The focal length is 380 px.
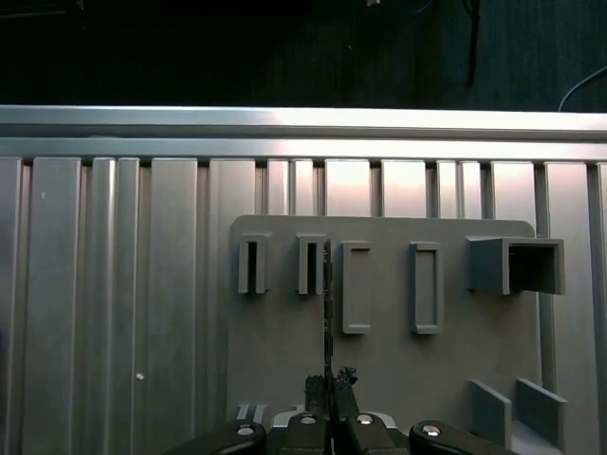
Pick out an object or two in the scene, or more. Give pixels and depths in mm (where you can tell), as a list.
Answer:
- grey fixture plate [389, 361]: 246 mm
- ram [327, 304]

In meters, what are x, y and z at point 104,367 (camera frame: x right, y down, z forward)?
(-0.130, 0.089, 0.246)

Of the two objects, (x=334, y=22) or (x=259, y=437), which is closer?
(x=259, y=437)

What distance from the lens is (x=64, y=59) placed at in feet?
3.40

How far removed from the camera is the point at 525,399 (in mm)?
238

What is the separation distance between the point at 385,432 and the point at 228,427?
4.4 centimetres

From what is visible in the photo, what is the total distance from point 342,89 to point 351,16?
22.3 cm

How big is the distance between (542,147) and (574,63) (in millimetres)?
1179

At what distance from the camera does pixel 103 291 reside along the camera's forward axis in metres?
0.25

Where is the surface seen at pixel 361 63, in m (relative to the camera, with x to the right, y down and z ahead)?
(0.171, -0.485, 1.074)

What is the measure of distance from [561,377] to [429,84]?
1000 millimetres

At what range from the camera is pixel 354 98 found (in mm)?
1066

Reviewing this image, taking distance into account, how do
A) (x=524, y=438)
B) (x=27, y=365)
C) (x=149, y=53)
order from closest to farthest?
1. (x=524, y=438)
2. (x=27, y=365)
3. (x=149, y=53)

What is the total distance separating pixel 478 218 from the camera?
0.26 metres

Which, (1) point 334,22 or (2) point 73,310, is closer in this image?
(2) point 73,310

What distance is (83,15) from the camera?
3.422ft

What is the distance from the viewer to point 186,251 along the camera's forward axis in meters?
0.25

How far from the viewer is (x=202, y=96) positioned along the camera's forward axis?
104.4cm
